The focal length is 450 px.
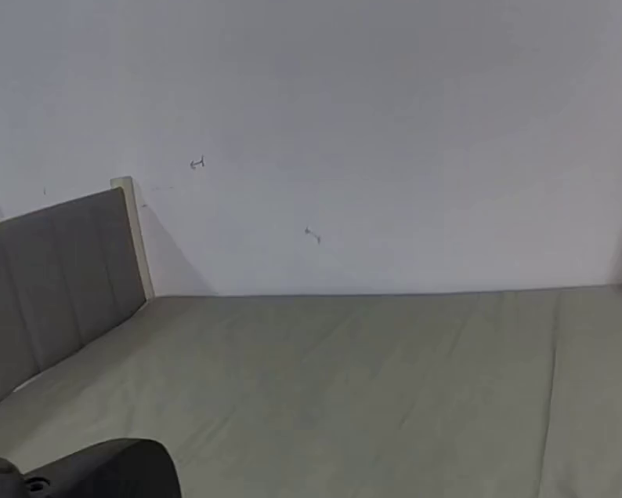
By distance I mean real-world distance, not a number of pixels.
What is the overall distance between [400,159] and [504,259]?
1.213 ft

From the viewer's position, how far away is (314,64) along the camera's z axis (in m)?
1.075

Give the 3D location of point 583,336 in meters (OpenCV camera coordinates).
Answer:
(0.531, 0.183, 0.759)

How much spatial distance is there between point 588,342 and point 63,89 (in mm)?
1682

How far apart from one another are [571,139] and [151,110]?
1.166 metres

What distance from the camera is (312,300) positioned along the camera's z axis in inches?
46.37

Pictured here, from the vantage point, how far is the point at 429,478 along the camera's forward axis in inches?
20.13

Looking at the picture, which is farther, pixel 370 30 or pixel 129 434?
pixel 370 30

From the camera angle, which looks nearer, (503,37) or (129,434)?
(129,434)

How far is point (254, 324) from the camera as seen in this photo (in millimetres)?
1086

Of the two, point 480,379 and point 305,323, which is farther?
point 305,323

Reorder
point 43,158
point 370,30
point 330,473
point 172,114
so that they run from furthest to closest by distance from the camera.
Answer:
point 43,158 > point 172,114 > point 370,30 > point 330,473

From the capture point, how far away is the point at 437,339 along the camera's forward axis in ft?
2.869

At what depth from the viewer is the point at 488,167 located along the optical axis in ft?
3.325

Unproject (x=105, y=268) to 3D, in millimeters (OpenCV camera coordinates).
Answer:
(-590, 58, 1207)

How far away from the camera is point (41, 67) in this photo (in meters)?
1.352

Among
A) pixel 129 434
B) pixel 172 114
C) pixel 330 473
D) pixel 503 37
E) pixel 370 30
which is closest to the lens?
pixel 330 473

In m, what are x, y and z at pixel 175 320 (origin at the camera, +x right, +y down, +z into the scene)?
(-0.369, 0.190, 1.178)

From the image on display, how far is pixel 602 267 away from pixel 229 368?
37.08 inches

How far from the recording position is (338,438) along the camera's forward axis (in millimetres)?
631

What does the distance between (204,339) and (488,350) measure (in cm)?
63.7

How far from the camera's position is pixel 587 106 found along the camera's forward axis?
35.10 inches

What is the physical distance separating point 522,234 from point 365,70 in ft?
1.877
